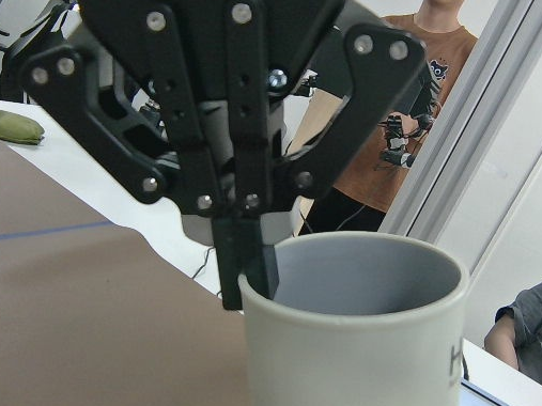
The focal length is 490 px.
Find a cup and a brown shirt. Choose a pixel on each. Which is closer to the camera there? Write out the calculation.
Cup: pixel (355, 343), depth ≈ 13.1 cm
Brown shirt: pixel (369, 180), depth ≈ 157.9 cm
Depths: 13.1 < 157.9
Closer: cup
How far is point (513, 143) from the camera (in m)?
2.259
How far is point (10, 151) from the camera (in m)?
0.820
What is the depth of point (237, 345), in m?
0.587
